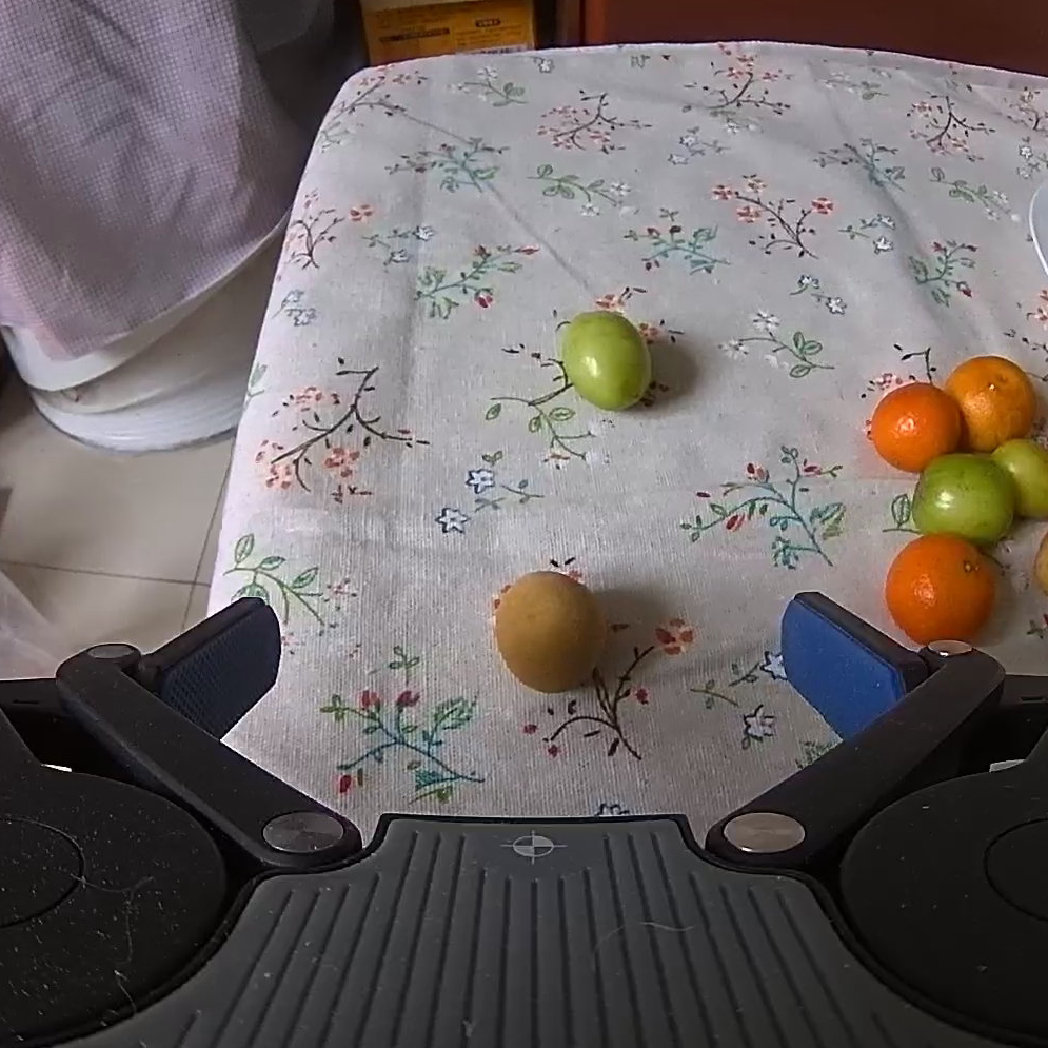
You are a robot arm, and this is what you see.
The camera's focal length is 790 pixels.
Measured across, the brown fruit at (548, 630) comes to 2.8cm.
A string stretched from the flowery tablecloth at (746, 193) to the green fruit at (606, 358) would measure 14.6cm.
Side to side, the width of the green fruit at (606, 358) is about 2.8cm.
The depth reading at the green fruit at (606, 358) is 24.6cm.
